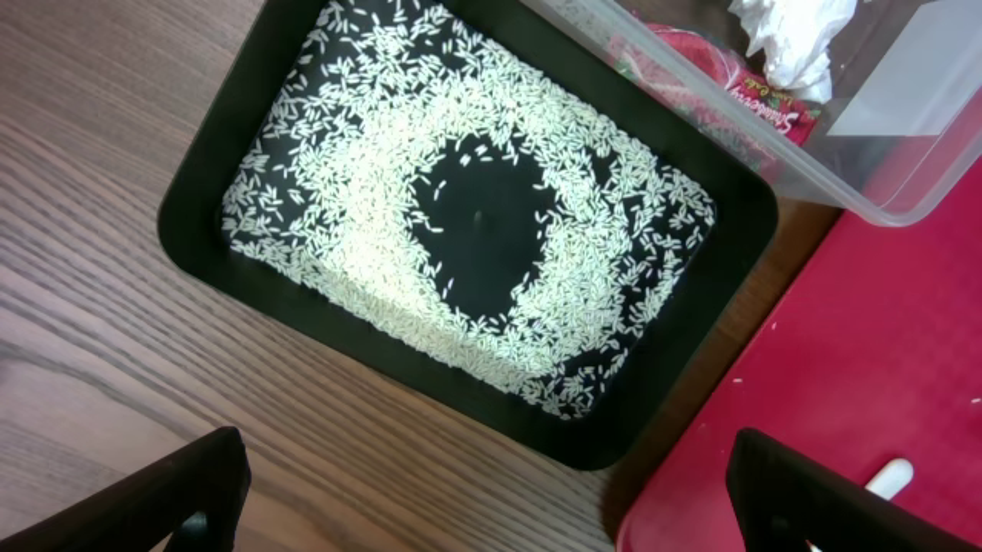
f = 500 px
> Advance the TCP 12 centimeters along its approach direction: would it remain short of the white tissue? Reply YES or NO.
YES
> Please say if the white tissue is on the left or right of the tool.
right
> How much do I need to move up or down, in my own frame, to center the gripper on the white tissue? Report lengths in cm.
up 7.6
